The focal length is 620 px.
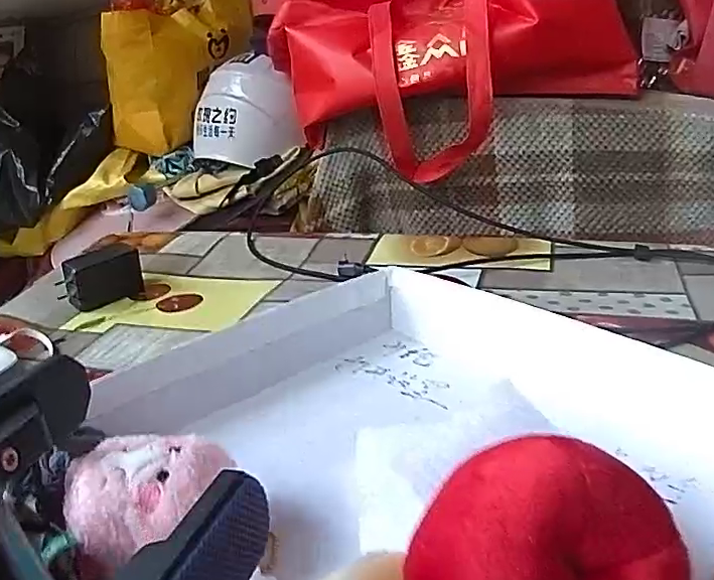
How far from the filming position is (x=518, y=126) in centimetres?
60.8

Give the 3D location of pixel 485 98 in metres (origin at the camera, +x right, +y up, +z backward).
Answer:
(0.116, 0.182, -0.560)

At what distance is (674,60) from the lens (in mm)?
644

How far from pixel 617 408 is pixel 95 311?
0.40 m

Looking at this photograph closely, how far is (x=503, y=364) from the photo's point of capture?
0.32 metres

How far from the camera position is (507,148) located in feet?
2.03

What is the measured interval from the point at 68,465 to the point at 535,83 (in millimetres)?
552

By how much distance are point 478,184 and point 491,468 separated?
0.55 m

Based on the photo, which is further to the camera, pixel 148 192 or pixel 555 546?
pixel 148 192

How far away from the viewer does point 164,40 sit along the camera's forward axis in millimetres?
812

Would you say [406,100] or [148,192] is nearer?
[406,100]

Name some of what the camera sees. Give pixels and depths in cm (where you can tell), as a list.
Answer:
- plaid-covered bench (635, 163): 57.5 cm
- shallow white tray (293, 339): 34.6 cm
- black cable (536, 237)
- black charger (102, 276): 48.9 cm
- red plush apple (547, 576): 10.9 cm
- red tote bag (454, 42): 58.2 cm

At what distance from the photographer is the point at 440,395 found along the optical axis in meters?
0.31

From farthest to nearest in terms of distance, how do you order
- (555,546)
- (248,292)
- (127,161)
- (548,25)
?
1. (127,161)
2. (548,25)
3. (248,292)
4. (555,546)

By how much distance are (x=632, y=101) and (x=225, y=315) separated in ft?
1.55

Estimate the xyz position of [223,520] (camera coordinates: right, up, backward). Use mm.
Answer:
(-25, -38, -100)

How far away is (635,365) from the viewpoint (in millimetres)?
255

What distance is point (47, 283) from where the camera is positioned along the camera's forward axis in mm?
545
